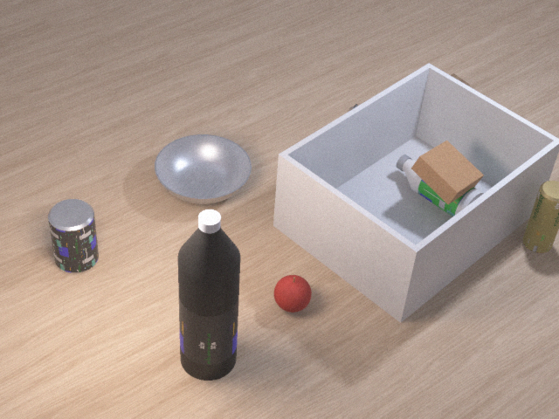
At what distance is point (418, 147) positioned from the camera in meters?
1.911

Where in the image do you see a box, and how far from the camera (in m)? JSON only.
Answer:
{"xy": [447, 172], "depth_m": 1.698}

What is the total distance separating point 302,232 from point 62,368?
1.531 ft

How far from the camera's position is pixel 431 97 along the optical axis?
185.6cm

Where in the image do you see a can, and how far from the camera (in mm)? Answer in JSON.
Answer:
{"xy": [73, 236], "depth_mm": 1564}

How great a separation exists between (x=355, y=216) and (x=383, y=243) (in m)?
0.065

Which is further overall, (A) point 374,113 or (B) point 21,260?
(A) point 374,113

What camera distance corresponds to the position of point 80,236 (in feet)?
5.151

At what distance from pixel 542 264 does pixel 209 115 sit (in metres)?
0.714

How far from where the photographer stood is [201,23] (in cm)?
218.6

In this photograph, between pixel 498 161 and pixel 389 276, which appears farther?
pixel 498 161

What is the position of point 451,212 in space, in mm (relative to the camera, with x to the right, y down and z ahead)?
(310, 6, 1747)

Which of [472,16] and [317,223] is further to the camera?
[472,16]

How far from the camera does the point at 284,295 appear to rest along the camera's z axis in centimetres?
156.1

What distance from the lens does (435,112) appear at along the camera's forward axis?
1.866 metres

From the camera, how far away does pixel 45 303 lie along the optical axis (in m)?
1.581

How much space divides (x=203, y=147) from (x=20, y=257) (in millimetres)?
403

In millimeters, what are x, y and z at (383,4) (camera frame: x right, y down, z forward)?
(244, -483, 2284)

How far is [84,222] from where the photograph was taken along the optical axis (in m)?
1.564
